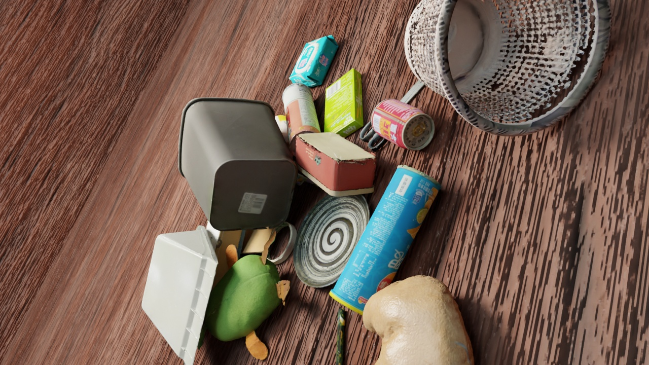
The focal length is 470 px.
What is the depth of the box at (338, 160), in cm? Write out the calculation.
Edges: (296, 161), (376, 161)
Real size ≈ 14.0 cm
Apparent size = 376 − 296 = 80 px
Distance = focal length × real size ÷ apparent size = 470 × 14.0 ÷ 80 = 82.2 cm
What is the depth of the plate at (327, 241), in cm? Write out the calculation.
Edges: (357, 195), (309, 286)
Real size ≈ 17.5 cm
Apparent size = √((357 − 309)² + (286 − 195)²) = 103 px
Distance = focal length × real size ÷ apparent size = 470 × 17.5 ÷ 103 = 79.9 cm
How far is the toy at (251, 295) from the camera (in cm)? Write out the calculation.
Edges: (273, 230), (237, 339)
Real size ≈ 20.6 cm
Apparent size = √((273 − 237)² + (339 − 230)²) = 115 px
Distance = focal length × real size ÷ apparent size = 470 × 20.6 ÷ 115 = 84.2 cm
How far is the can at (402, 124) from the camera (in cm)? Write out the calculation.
Edges: (373, 109), (432, 139)
Real size ≈ 10.6 cm
Apparent size = √((432 − 373)² + (139 − 109)²) = 66 px
Distance = focal length × real size ÷ apparent size = 470 × 10.6 ÷ 66 = 75.5 cm
